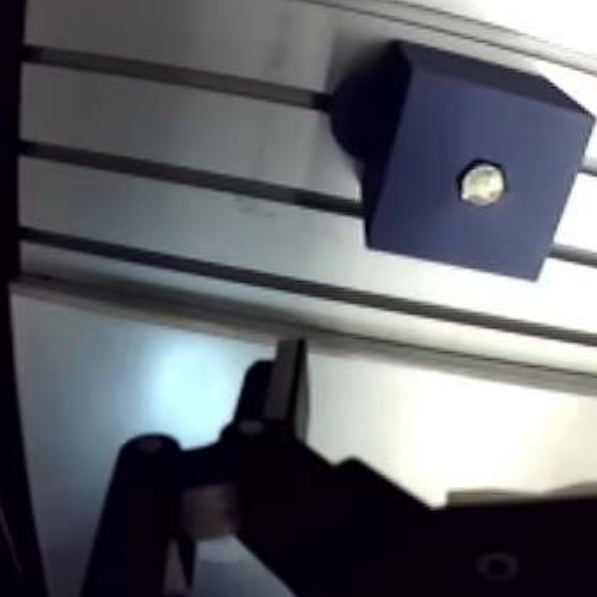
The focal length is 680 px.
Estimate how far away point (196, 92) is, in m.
0.306
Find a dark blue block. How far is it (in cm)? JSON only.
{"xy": [438, 113], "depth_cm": 24.2}
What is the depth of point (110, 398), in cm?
37.6
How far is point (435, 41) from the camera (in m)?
0.296
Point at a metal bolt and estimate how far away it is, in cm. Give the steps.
Location: (481, 184)
Edge pixels: (460, 184), (506, 184)
Span in pixels = 506 - 460 = 46 px
Actual span: about 1.8 cm
Depth = focal length * actual span / span in pixels = 680 * 1.8 / 46 = 26.6 cm
